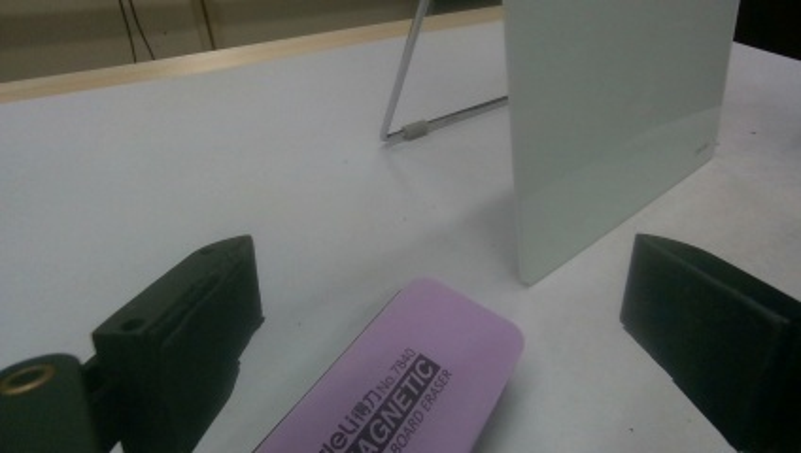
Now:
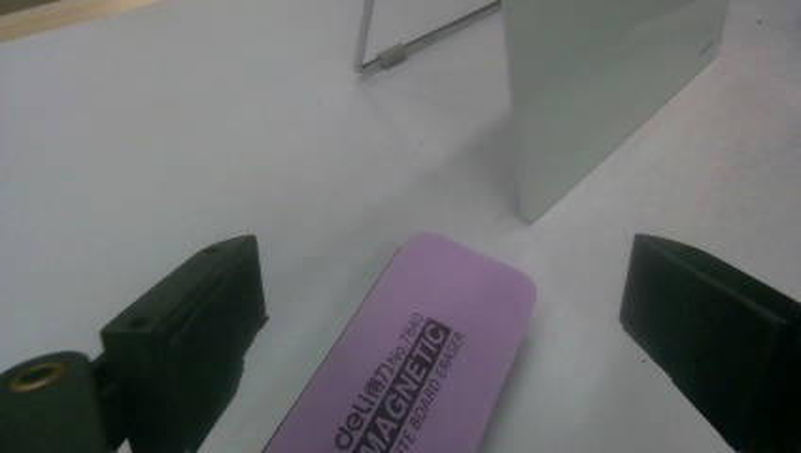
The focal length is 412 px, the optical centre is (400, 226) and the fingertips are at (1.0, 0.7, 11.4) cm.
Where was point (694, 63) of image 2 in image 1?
[690, 161]
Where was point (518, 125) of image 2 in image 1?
[517, 193]
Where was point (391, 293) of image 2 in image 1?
[388, 328]
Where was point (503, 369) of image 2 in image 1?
[486, 408]
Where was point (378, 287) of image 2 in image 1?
[376, 321]
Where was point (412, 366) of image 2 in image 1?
[399, 396]
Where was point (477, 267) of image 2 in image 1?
[470, 313]
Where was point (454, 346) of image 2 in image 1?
[441, 382]
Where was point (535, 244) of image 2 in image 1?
[531, 306]
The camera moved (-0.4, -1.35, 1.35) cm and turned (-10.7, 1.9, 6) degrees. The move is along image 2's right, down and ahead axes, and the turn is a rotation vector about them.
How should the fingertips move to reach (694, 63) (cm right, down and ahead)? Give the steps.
In image 1: (690, 161)
Lens distortion: small
With the camera's turn undone = (690, 161) rotated by (10.7, -1.9, -6) degrees = (673, 50)
Shift in x = 673 - 694 = -21 px
Pixels from centre = 673 - 400 = 273 px
Depth = (focal length * move right - pixels from centre * move ahead) / shift = (412 * (-0.4) - 273 * 1.35) / (-21) = (-164.8 - 368.55) / (-21) = -533.35 / (-21) = 25.4 cm
Right of the camera ≈ 18.3 cm
Down from the camera ≈ -10.2 cm
From the fingertips = (right, down, depth) - fingertips = (18.3, -10.2, 25.4) - (1.0, 0.7, 11.4) = (17.3, -10.9, 14.0) cm
Between the fingers? no
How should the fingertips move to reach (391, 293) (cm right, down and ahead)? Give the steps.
In image 1: (388, 328)
Lens distortion: small
With the camera's turn undone = (388, 328) rotated by (10.7, -1.9, -6) degrees = (381, 251)
Shift in y = 251 - 293 = -42 px
Pixels from centre = 251 - 226 = 25 px
Depth = (focal length * move down - pixels from centre * move ahead) / shift = (412 * (-1.35) - 25 * 1.35) / (-42) = (-556.2 - 33.75) / (-42) = -589.95 / (-42) = 14.0 cm
Right of the camera = (x - centre x) * depth / focal length = (391 - 400) * 14.0 / 412 = -0.3 cm
Down from the camera = (y - centre y) * depth / focal length = (293 - 226) * 14.0 / 412 = 2.3 cm
From the fingertips = (right, down, depth) - fingertips = (-0.3, 2.3, 14.0) - (1.0, 0.7, 11.4) = (-1.3, 1.6, 2.6) cm
Between the fingers? no
